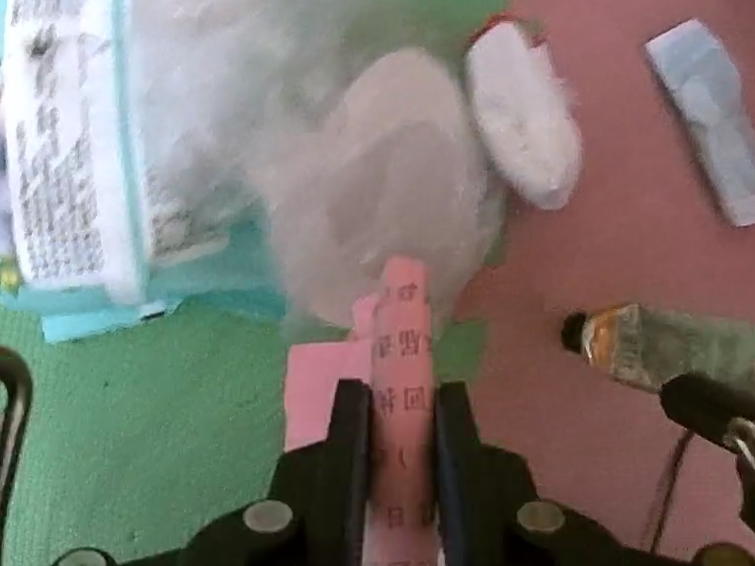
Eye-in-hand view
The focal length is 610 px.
If the image were mirrored left-to-right, which side would the pink paper slip be on relative to the white fluffy wad, right or left?
right
Would the shiny tube get closer to the centre if the camera's view shifted right?
yes
Which side of the photo is the white fluffy wad not on, right or left?
left
Cropping away the half of the image without the shiny tube, which half would be kept, left or right?
right
If the true camera distance of the pink paper slip were mistakenly recorded as the distance of the shiny tube, would the recorded value for the shiny tube be too high or too low?
too low
Towing the pink paper slip and the white fluffy wad away from the lens together, is the white fluffy wad the trailing one?
no
